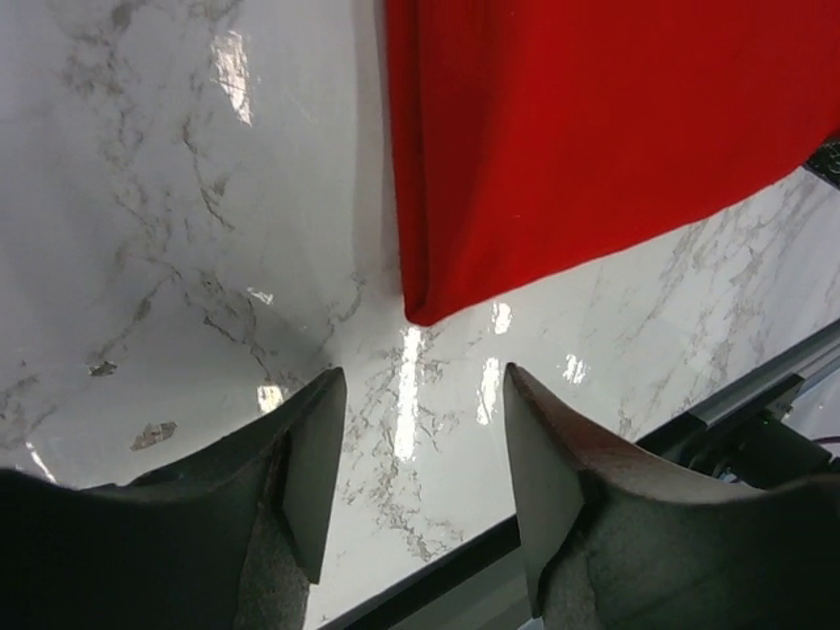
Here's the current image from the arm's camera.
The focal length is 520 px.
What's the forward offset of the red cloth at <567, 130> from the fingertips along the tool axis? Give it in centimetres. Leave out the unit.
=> 4.9
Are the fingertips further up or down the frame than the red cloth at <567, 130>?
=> Down.
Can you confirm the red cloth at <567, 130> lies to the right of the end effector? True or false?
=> True.
